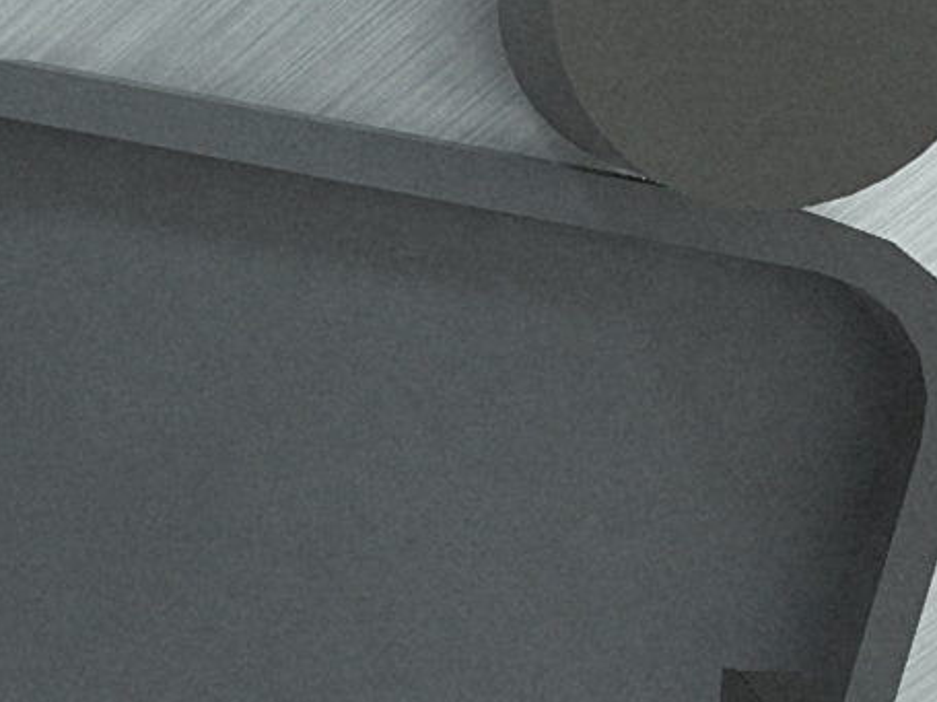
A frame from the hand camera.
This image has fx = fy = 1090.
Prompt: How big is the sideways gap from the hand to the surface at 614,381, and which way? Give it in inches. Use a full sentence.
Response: To be in line with the surface at 614,381, the fingertips should slide 1.9 in to the right.

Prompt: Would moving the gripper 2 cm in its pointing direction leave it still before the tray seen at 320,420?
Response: yes

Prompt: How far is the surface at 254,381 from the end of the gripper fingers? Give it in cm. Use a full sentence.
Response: From the end effector fingertips to the surface at 254,381 it is 4.5 cm.

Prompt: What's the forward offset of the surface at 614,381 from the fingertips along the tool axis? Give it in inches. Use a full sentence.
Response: In the pointing direction, the distance still to close between the jaws and the surface at 614,381 is 1.3 in.

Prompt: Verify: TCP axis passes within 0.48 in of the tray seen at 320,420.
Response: no

